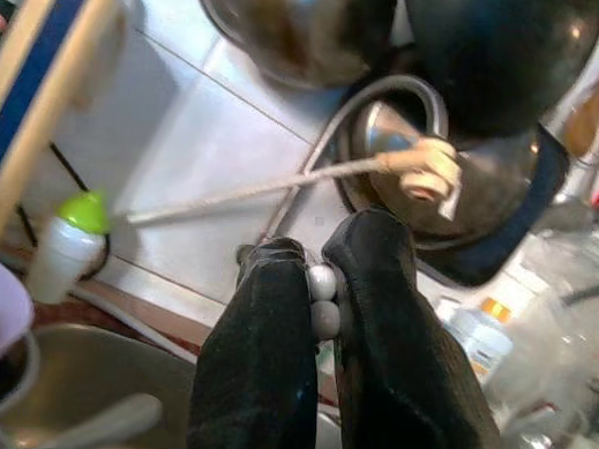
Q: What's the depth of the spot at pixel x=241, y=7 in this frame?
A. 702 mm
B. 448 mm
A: B. 448 mm
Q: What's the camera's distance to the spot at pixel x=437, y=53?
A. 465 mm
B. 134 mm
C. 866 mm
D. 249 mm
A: A. 465 mm
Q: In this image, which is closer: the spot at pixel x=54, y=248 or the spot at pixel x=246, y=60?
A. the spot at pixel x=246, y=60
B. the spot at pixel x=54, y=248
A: B. the spot at pixel x=54, y=248
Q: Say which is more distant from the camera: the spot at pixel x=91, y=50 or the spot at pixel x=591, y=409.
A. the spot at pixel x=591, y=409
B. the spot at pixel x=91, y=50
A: A. the spot at pixel x=591, y=409
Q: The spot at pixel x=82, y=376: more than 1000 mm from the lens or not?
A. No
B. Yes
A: A. No
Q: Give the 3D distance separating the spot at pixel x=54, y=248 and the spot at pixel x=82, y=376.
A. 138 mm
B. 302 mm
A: A. 138 mm
